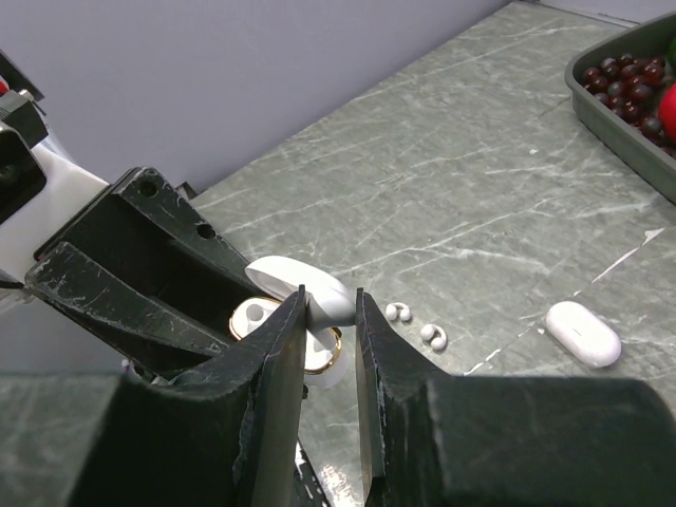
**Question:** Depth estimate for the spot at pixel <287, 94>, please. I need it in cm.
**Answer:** Approx. 72.2 cm

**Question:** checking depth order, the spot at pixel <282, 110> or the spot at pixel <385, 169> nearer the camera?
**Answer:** The spot at pixel <385, 169>

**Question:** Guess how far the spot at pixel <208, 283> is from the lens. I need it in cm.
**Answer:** Approx. 21.9 cm

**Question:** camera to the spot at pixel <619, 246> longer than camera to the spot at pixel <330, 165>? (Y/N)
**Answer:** N

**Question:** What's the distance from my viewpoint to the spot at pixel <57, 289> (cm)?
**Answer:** Approx. 16.8 cm

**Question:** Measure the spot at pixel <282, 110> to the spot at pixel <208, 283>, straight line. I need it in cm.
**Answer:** Approx. 58.2 cm

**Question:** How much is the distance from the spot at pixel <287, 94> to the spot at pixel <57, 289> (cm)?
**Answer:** Approx. 62.5 cm

